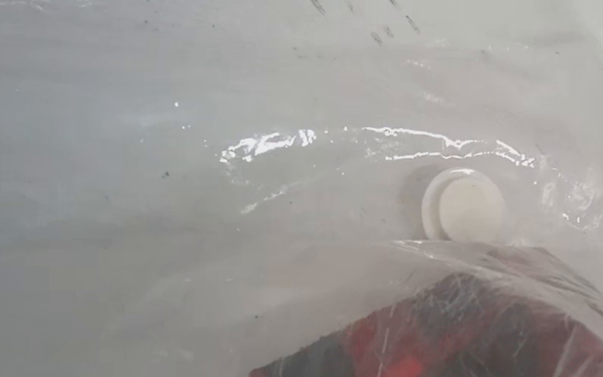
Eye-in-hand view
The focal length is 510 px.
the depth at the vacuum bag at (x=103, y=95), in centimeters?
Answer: about 29.5cm
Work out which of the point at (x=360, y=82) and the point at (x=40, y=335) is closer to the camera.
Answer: the point at (x=40, y=335)
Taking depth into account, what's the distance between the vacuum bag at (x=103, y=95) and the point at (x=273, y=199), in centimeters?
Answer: about 9.2cm
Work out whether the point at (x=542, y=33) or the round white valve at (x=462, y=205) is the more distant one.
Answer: the point at (x=542, y=33)
